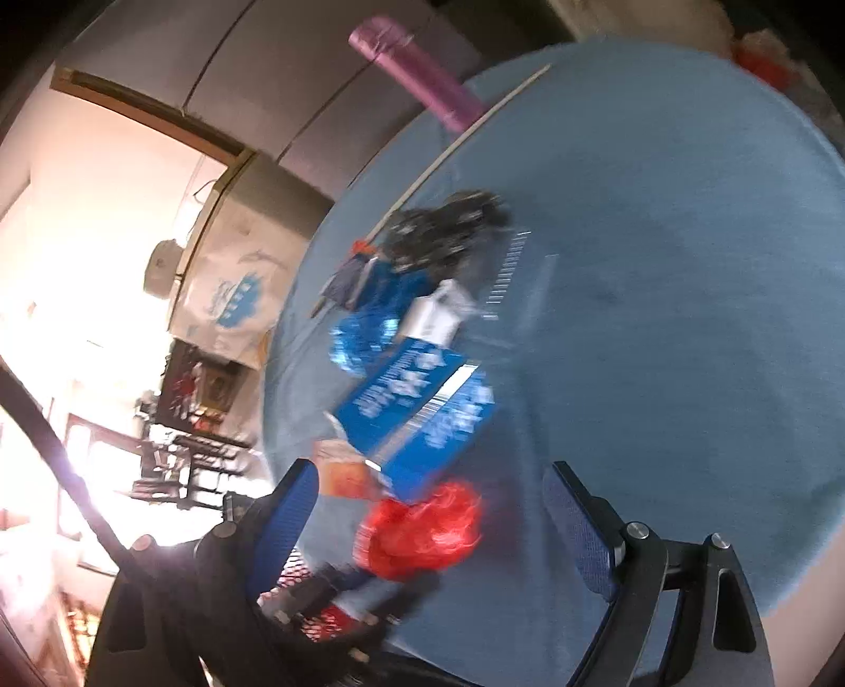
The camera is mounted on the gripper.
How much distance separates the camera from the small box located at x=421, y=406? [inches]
7.3

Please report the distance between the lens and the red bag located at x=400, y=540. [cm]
17.9

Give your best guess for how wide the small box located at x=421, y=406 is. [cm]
8.4

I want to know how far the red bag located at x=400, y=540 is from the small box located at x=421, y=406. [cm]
8.3

